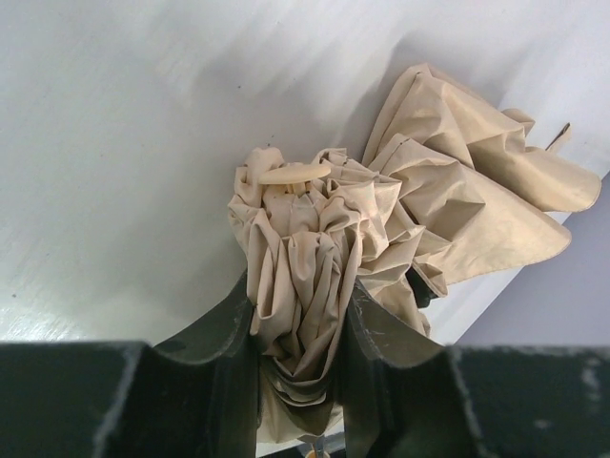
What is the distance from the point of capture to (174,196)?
12.5 cm

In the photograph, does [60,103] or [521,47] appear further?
[521,47]

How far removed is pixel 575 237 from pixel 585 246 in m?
0.025

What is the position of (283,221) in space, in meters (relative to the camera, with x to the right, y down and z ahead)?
(-0.007, -0.002, 0.107)

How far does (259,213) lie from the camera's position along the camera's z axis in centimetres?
10.5

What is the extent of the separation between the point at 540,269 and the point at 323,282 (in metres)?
0.806

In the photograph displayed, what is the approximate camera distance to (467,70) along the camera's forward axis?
191 mm

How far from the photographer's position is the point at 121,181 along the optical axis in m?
0.111

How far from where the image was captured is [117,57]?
0.091 metres

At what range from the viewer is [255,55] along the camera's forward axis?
0.114 metres

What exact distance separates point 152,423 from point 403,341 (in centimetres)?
6.0

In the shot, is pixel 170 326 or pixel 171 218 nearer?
pixel 171 218

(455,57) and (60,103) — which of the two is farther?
(455,57)

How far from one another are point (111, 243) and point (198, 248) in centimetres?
3.3

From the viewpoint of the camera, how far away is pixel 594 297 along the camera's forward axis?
696mm

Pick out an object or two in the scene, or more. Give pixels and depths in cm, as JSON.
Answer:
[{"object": "umbrella", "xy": [315, 239], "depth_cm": 10.0}]

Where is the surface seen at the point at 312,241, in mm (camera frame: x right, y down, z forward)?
(1, 4, 100)

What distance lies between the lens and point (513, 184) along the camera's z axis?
0.189 m
